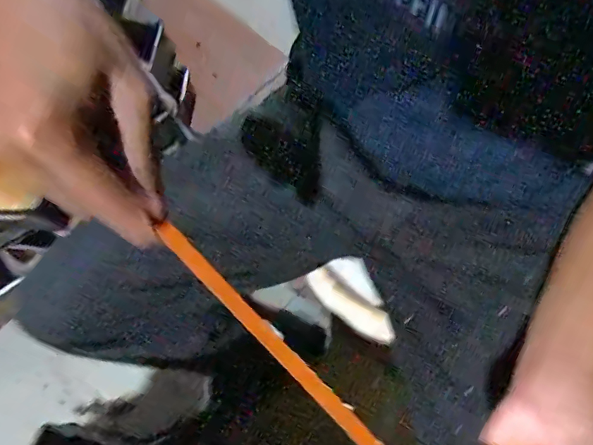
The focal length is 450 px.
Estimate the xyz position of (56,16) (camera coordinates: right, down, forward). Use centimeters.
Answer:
(-13.4, -11.5, 30.4)

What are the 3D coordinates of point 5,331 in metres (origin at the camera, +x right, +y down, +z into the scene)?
(-0.303, 0.123, 0.524)

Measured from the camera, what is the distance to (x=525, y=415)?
0.774ft

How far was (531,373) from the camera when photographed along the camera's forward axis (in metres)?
0.25

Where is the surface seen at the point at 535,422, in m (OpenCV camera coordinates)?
(0.138, 0.116, 0.229)

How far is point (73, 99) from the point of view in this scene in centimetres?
23.4

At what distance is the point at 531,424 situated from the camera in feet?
0.76

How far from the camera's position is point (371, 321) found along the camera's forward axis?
52.0 cm

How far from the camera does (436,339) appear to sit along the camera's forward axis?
428mm

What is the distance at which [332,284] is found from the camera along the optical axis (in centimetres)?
54.5

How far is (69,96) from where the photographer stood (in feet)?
0.76

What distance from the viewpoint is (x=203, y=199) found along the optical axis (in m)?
0.47
